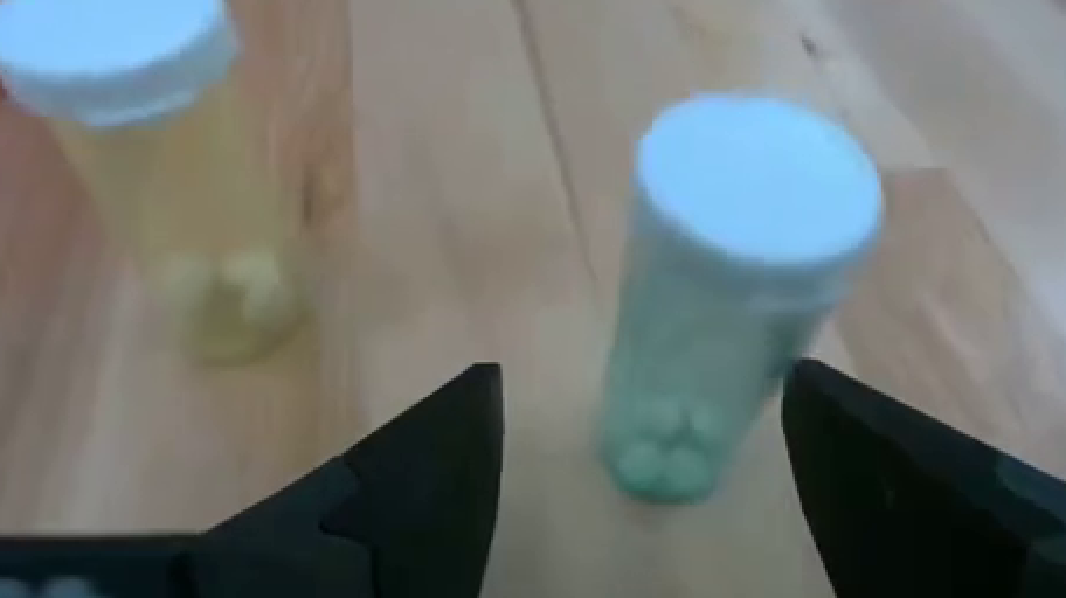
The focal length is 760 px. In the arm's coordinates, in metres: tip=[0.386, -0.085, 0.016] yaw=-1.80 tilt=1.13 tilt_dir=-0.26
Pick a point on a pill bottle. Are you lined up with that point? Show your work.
Pill bottle: at (106, 33)
Spot straight below the gripper: (652, 395)
Gap right in the picture ≈ -0.070 m
Gap up in the picture ≈ 0.018 m
Picture right, in the arm's axes = (cos(yaw), sin(yaw)) = (cos(-1.80), sin(-1.80)) = (-0.227, -0.974)
Picture up, in the arm's axes = (-sin(yaw), cos(yaw)) = (0.974, -0.227)
Move = gap right · picture right + gap up · picture up = -0.070 · (-0.227, -0.974) + 0.018 · (0.974, -0.227) = (0.033, 0.064) m
New position = tip + move = (0.386, -0.085) + (0.033, 0.064) = (0.419, -0.021) m
Length of the move = √(0.033² + 0.064²) = 0.072 m
Lined up (within 0.02 m)? 0.072 ≥ 0.02, so no
